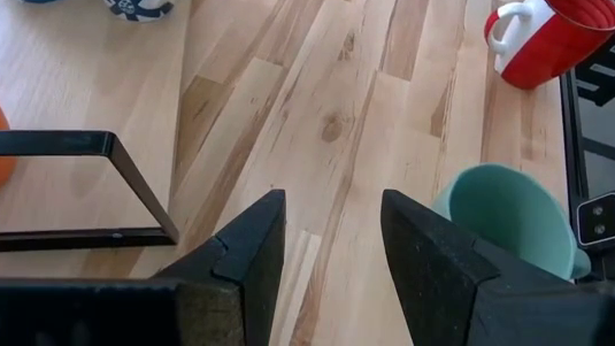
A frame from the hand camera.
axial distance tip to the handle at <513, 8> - 32 centimeters
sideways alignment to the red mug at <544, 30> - right: 24 centimeters
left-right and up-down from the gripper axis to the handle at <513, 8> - right: 21 centimeters; up: 6 centimeters
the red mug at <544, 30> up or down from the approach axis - up
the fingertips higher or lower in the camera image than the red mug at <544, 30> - lower
